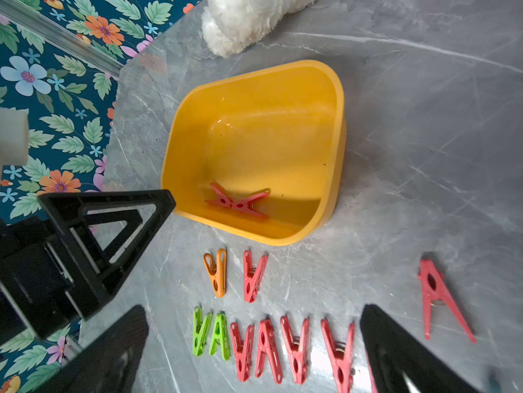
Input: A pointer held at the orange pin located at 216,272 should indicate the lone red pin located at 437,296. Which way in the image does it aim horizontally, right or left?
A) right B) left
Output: A
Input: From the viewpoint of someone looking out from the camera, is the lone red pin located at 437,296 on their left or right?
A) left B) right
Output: B
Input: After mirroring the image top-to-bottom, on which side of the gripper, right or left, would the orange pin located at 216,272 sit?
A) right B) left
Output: B
